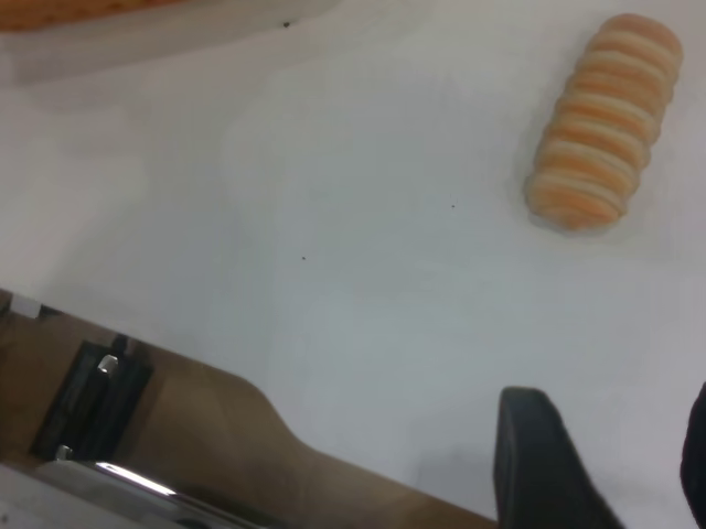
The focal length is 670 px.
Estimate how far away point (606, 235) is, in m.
0.423
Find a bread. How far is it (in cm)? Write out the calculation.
Location: (600, 122)
Edges: (556, 103), (653, 144)
Size in pixels = √((653 − 556)² + (144 − 103)²) = 105 px
Real size ≈ 6.2 cm
Distance = focal length × real size / size in pixels = 670 × 6.2 / 105 = 39.6 cm
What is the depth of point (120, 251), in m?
0.439
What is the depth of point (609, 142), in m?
0.396
